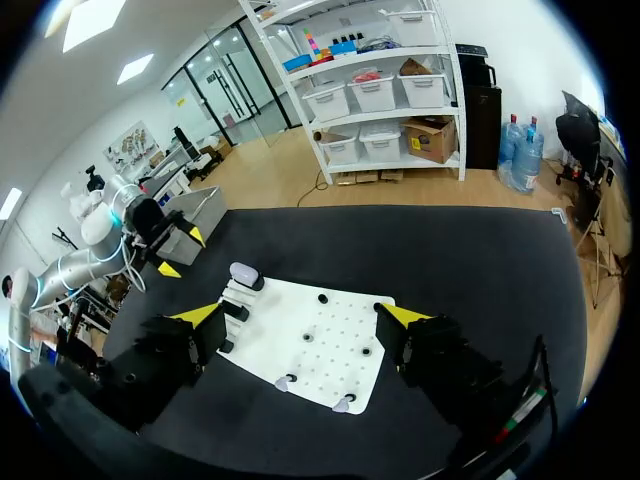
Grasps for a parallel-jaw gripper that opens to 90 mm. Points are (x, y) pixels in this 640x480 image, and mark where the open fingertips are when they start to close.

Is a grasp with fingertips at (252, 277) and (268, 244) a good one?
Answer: No

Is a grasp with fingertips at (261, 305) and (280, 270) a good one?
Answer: No

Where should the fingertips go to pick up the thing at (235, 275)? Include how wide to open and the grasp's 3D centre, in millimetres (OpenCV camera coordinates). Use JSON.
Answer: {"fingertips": [[243, 292], [256, 268]], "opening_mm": 48, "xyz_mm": [-97, 78, 339]}

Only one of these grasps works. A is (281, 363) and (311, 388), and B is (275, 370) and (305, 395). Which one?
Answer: B

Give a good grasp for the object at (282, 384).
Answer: [[272, 384], [306, 381]]

